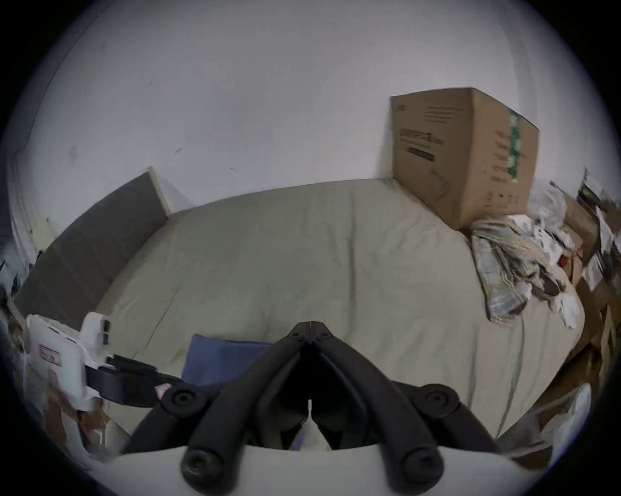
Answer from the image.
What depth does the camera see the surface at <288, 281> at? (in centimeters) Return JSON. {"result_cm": 43.8}
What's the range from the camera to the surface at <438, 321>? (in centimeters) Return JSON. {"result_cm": 29.6}
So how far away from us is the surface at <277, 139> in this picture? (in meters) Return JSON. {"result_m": 0.861}
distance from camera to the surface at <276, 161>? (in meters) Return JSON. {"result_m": 0.932}
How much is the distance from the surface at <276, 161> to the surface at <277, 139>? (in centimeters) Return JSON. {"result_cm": 12.1}
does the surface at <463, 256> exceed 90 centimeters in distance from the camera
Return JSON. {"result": false}
